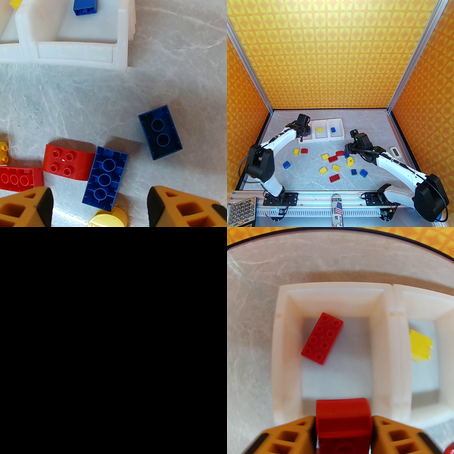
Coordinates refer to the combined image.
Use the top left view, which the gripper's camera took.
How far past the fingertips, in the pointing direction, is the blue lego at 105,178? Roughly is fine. 6 cm or so.
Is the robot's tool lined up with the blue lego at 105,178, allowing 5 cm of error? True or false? false
